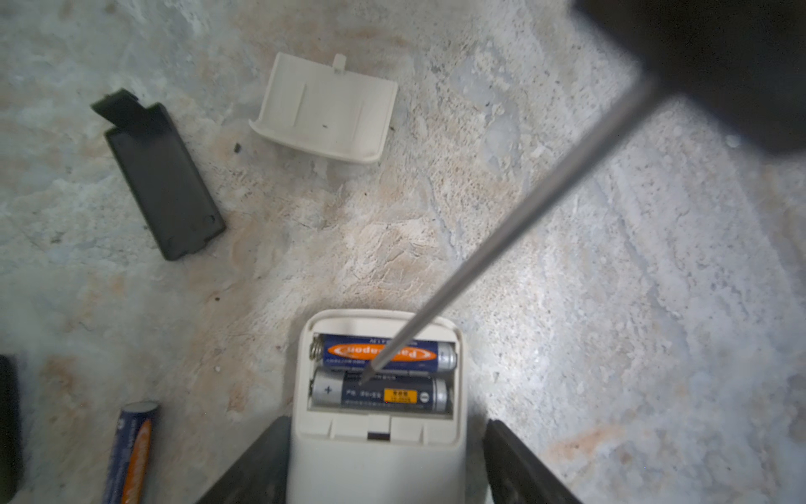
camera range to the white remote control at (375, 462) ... 3 inches
